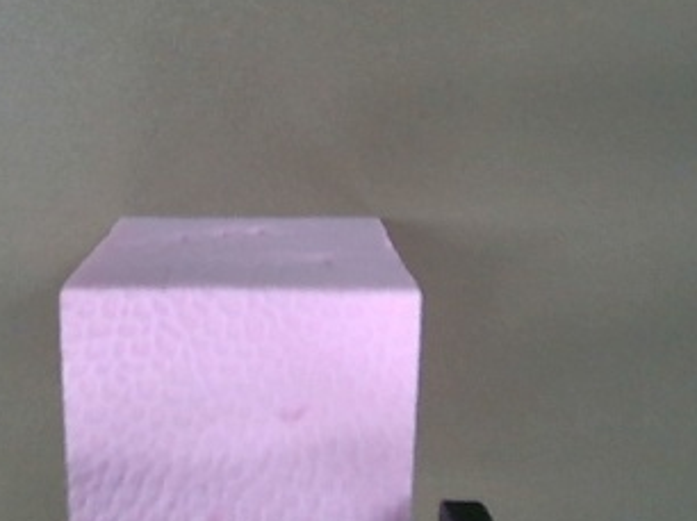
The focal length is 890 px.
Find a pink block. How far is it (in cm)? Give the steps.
Location: (240, 353)
Edge pixels: (64, 419), (413, 419)
Size in the image = 413 − 64 = 349 px
Real size ≈ 5.5 cm
Distance from the camera = focal length × real size / size in the image = 890 × 5.5 / 349 = 14.0 cm
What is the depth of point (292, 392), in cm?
13.9
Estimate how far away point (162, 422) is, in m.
0.141
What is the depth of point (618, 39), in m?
0.194
